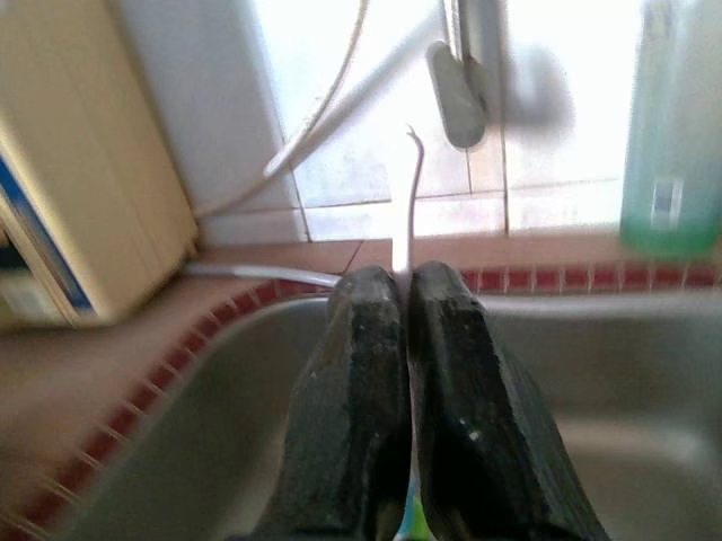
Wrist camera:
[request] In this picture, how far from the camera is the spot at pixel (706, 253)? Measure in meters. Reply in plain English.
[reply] The distance from the camera to the spot at pixel (706, 253) is 0.305 m.
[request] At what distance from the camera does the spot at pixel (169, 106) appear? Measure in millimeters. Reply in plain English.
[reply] The distance from the camera to the spot at pixel (169, 106) is 422 mm.
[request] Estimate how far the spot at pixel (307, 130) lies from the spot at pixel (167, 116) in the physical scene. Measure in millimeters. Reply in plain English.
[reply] Taking depth into account, the spot at pixel (167, 116) and the spot at pixel (307, 130) are 152 mm apart.
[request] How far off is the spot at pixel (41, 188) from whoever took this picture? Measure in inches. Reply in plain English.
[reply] From the lens, the spot at pixel (41, 188) is about 11.6 in away.
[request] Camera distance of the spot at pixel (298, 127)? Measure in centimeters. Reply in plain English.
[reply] From the lens, the spot at pixel (298, 127) is about 40.0 cm away.
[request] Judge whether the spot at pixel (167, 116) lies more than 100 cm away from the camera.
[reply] no
